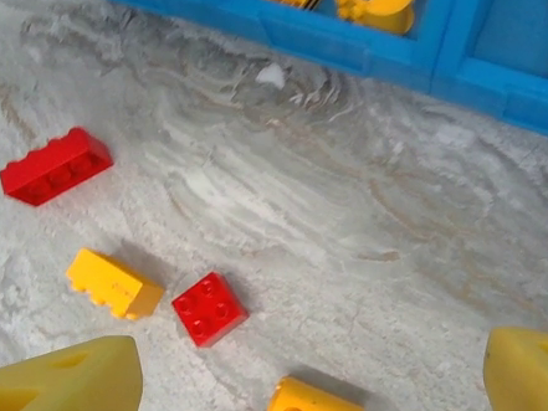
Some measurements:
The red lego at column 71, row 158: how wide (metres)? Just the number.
0.03
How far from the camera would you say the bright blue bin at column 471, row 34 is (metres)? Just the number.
0.26
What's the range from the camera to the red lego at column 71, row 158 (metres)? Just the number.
0.31
